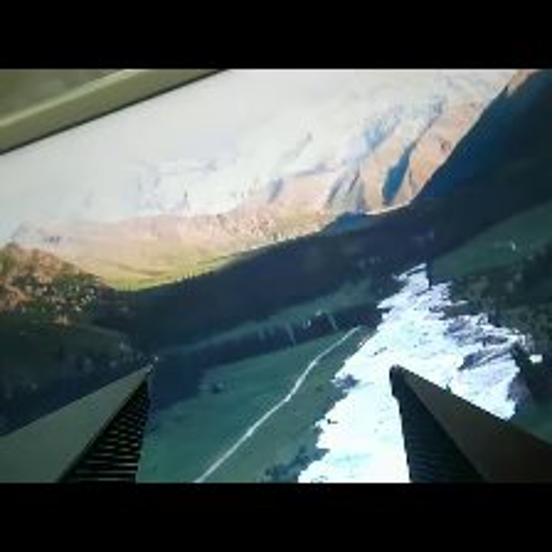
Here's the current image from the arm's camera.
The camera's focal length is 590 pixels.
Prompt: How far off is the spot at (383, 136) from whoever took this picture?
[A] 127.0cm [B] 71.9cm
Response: B

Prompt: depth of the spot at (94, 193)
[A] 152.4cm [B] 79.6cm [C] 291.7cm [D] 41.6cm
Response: B

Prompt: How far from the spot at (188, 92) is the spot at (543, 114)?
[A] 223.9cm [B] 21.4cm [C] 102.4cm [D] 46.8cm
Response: D

